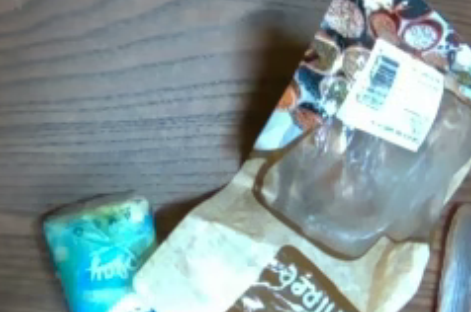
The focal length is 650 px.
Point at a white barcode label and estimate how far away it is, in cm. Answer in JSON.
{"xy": [396, 89], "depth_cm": 29.4}
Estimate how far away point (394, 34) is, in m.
0.286
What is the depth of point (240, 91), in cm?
34.7
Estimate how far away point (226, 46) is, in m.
0.344
